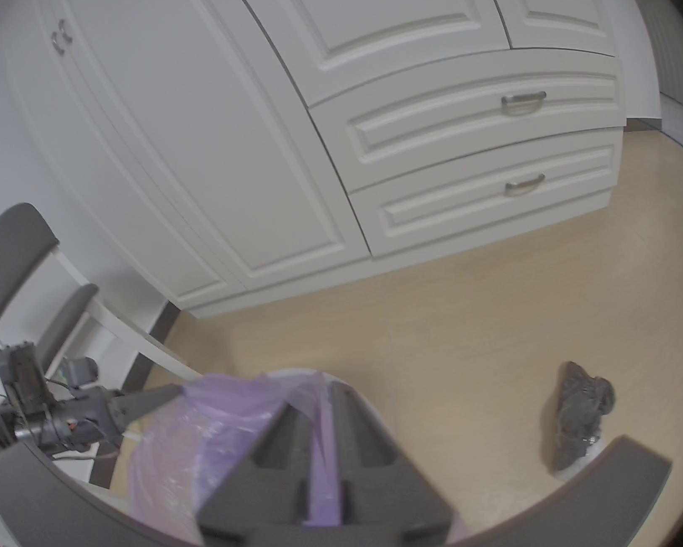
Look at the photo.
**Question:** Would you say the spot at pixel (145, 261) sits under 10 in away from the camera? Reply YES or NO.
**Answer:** NO.

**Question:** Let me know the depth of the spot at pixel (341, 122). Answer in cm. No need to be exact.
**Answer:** The estimated depth of the spot at pixel (341, 122) from the camera is 34 cm.

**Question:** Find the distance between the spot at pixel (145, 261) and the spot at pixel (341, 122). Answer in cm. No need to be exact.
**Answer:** The spot at pixel (145, 261) and the spot at pixel (341, 122) sit about 74 cm from each other.

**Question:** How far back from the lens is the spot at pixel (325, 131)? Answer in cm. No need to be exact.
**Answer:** The spot at pixel (325, 131) has a depth from the camera of 35 cm.

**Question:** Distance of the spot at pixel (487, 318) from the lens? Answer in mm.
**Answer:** From where the picture was taken, the spot at pixel (487, 318) is about 409 mm away.

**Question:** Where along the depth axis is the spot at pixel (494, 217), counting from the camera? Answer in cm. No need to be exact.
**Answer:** The z-distance from the camera to the spot at pixel (494, 217) is 46 cm.

